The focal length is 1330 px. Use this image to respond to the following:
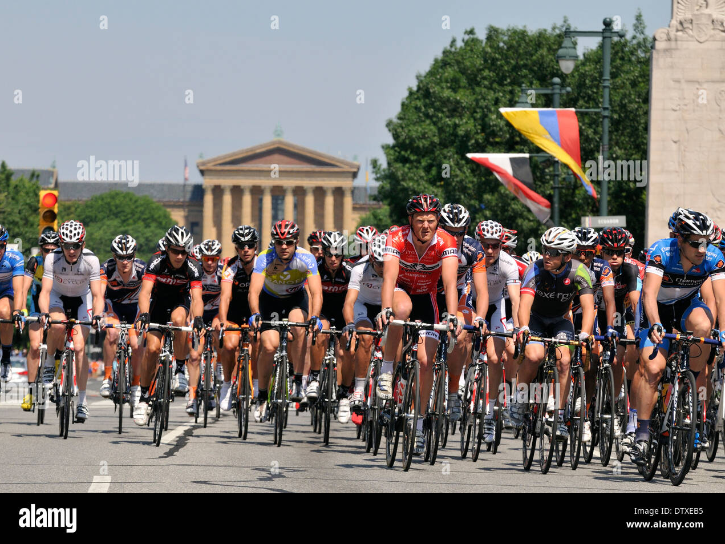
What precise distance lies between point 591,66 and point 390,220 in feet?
55.7

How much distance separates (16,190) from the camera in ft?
231

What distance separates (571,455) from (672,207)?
16.8 metres

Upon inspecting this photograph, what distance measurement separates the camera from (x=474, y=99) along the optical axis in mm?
51380

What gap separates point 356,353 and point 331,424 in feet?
17.6

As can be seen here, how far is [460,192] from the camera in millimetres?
47973

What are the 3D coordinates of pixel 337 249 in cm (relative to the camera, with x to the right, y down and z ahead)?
(-28, -26, 1507)

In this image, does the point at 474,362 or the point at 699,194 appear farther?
the point at 699,194

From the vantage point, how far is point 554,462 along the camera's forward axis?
1238 cm

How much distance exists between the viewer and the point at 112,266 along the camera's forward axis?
15583mm

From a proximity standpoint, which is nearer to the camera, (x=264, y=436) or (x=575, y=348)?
(x=575, y=348)

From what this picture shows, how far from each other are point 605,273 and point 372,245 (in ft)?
7.34

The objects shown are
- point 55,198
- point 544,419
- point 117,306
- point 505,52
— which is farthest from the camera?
point 505,52

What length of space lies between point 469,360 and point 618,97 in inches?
1316

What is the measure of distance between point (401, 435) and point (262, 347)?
166 centimetres

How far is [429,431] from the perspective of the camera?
11.1 metres

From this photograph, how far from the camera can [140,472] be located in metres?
10.2

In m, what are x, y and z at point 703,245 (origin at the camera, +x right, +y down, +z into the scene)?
(2.67, -0.21, 10.42)

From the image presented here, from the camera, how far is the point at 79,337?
14.1m

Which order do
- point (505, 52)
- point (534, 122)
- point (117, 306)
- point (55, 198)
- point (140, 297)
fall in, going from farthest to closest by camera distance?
point (505, 52) → point (534, 122) → point (55, 198) → point (117, 306) → point (140, 297)

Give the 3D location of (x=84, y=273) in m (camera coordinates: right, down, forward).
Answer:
(-3.00, 0.01, 14.33)

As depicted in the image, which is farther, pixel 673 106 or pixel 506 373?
pixel 673 106

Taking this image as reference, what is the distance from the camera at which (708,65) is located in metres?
26.7
